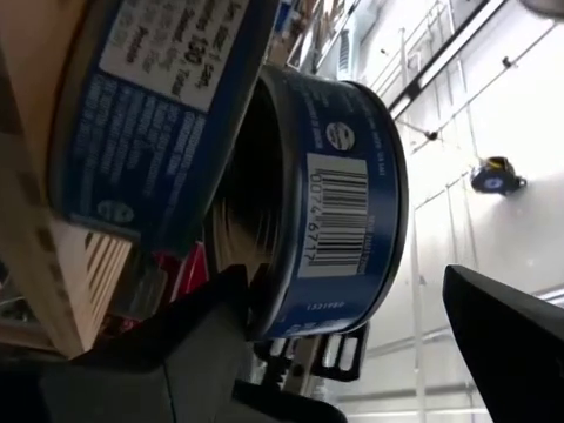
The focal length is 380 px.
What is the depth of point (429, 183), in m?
3.668
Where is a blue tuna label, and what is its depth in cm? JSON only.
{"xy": [346, 139], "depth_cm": 10.5}
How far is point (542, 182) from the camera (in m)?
2.580
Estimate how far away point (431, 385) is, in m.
2.895
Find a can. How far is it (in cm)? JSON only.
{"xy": [167, 54], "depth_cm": 8.1}
